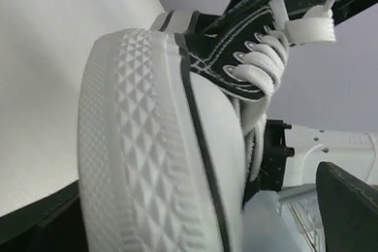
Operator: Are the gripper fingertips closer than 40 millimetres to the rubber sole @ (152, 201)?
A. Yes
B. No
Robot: B
